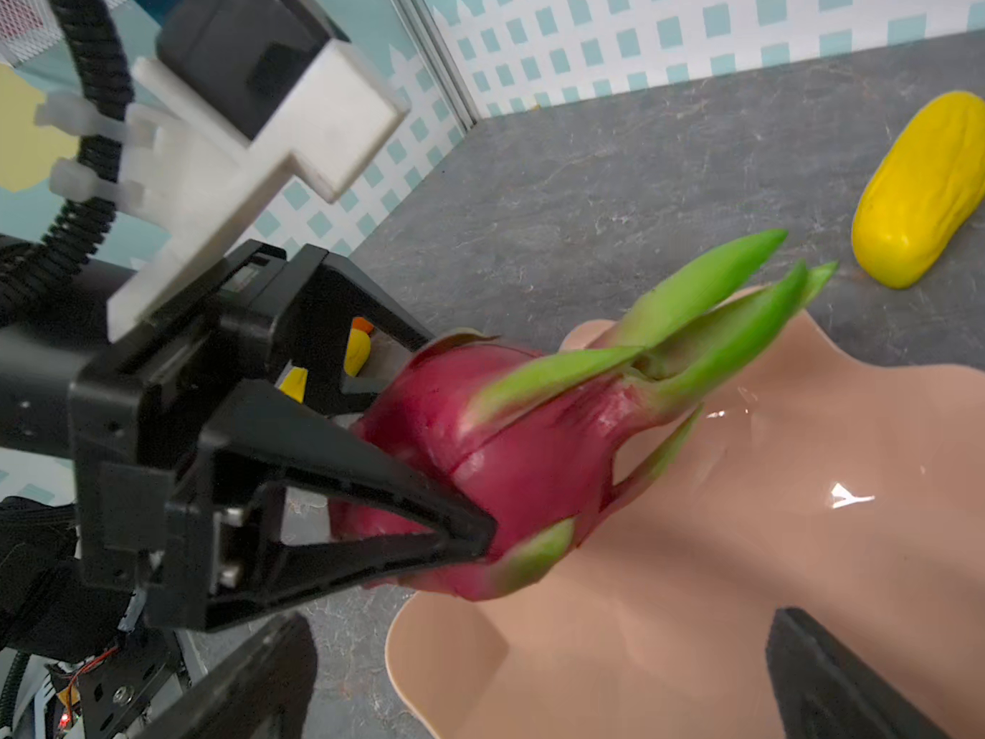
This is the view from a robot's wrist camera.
[request] Work out how far the gripper fingertips are from the dragon fruit.
(1) 6.5 cm (2) 3.0 cm
[reply] (1)
[request] For alignment with the fruit bowl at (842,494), is a rightward move of the end effector required?
(1) Yes (2) No
[reply] (1)
[request] Approach-axis distance from fingertips to the fruit bowl, please.
(1) 5.5 cm (2) 10.9 cm
[reply] (2)
